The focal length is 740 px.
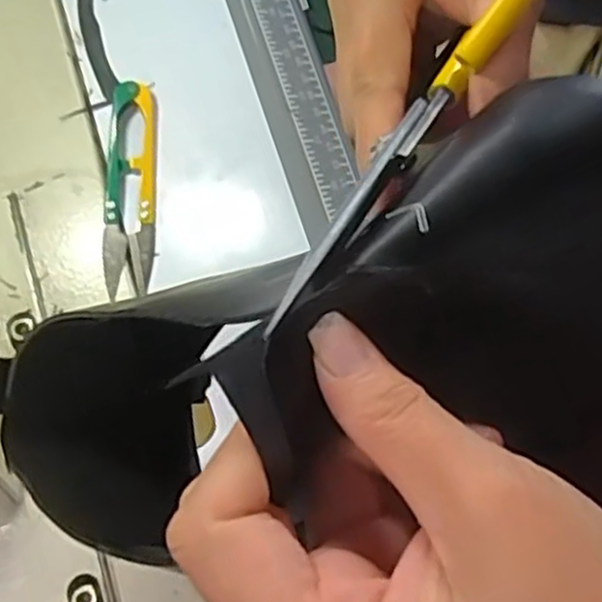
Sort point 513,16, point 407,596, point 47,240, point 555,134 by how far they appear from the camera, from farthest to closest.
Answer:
point 47,240 > point 513,16 > point 555,134 > point 407,596

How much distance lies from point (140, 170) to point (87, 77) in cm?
6.0

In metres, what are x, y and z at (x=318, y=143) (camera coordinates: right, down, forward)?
(0.009, -0.079, 0.369)

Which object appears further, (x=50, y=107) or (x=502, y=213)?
(x=50, y=107)

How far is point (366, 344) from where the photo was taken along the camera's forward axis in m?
0.172

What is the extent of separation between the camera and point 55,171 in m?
0.365

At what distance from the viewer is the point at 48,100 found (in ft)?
1.221

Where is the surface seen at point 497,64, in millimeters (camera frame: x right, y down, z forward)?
(58, -70, 209)

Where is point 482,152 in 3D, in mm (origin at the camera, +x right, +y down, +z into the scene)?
(47, -38, 185)

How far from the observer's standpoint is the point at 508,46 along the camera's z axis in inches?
8.17

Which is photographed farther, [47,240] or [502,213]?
[47,240]

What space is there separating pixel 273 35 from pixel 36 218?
0.480 ft

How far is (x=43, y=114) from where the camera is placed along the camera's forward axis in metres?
0.371

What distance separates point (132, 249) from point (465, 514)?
24.7 centimetres

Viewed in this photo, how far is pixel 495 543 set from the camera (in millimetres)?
148

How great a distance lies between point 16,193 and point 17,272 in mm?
39

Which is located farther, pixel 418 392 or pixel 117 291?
pixel 117 291

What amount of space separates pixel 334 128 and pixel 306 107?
0.018 meters

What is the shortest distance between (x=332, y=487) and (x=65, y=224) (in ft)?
0.732

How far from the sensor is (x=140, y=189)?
1.177 feet

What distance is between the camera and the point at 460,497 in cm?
15.0

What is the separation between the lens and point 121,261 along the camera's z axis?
359 mm

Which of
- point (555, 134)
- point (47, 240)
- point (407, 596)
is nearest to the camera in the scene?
point (407, 596)
